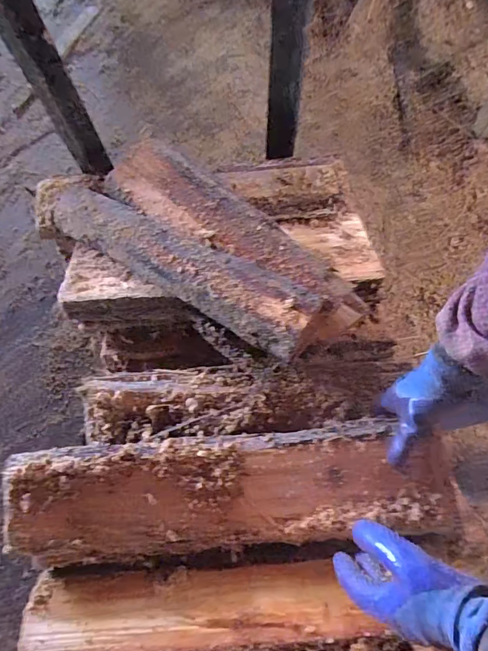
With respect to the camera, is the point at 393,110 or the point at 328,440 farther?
the point at 393,110

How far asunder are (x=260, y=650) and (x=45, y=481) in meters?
0.301

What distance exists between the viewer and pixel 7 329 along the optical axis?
3.791 ft

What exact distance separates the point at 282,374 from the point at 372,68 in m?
1.382

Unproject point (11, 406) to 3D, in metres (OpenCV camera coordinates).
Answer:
(-0.594, 0.206, 1.080)

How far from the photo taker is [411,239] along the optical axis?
4.034 feet

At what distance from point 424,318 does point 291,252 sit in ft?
2.171

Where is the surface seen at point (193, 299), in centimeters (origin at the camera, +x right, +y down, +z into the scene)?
(-7.4, -3.7, 61.8)

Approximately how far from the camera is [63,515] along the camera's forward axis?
486 millimetres

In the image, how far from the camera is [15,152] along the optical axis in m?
1.338

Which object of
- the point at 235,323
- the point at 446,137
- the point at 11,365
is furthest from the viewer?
the point at 446,137

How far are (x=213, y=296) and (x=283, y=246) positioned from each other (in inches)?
5.08

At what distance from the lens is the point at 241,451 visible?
19.47 inches

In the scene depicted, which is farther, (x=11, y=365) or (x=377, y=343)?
(x=11, y=365)

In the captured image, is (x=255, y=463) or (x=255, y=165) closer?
(x=255, y=463)

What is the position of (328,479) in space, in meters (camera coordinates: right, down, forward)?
(0.099, 0.179, 0.496)

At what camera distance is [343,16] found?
160.0 cm

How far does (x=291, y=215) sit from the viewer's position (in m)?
0.767

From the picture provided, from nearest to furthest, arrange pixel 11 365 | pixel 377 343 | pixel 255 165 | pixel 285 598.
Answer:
pixel 285 598 → pixel 377 343 → pixel 255 165 → pixel 11 365

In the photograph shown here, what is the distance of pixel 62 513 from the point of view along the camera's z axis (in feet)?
1.594

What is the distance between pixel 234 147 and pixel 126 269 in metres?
0.839

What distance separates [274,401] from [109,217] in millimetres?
405

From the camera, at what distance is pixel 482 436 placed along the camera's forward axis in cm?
104.6
